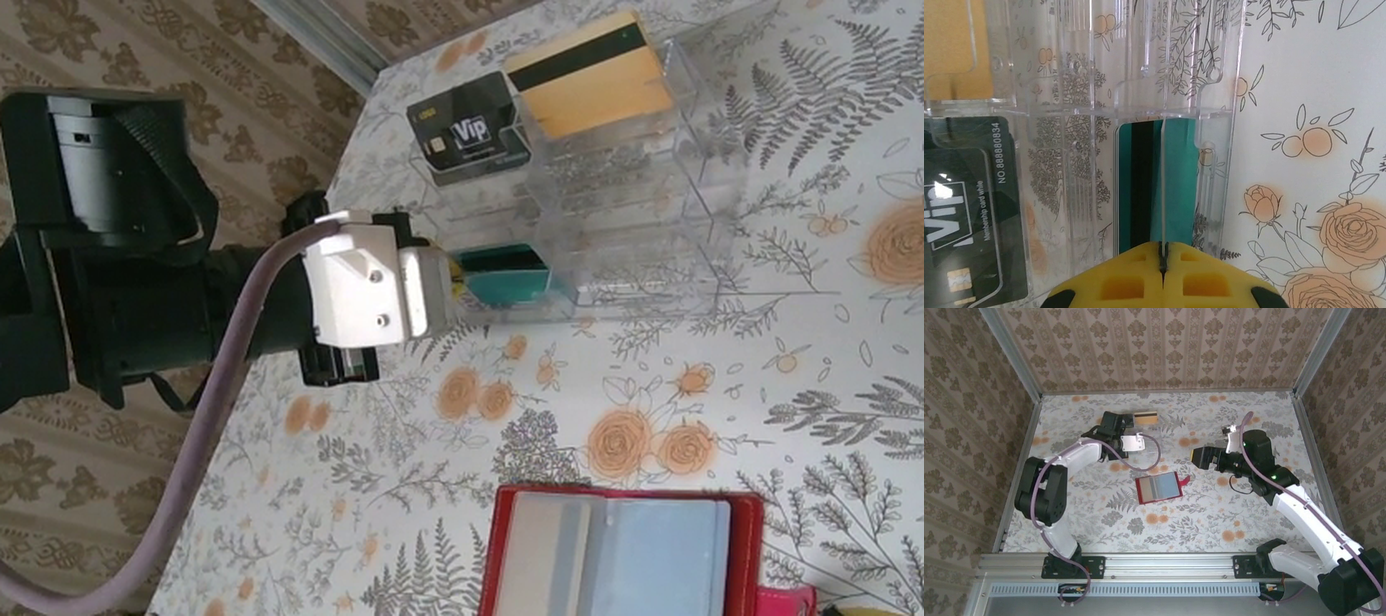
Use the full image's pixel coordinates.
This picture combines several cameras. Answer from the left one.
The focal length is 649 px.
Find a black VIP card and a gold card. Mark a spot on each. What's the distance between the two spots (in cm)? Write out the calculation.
Black VIP card: pixel (469, 133), depth ≈ 41.2 cm
Gold card: pixel (593, 83), depth ≈ 33.9 cm
Offset across the image ≈ 6.8 cm
Depth offset = 41.2 − 33.9 = 7.3 cm
Straight-line distance = √(offset across the image² + depth offset²) = √(6.8² + 7.3²) = 10.0 cm
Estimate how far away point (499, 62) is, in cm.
60.5
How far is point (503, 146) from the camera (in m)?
0.401
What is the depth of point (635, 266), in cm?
40.2
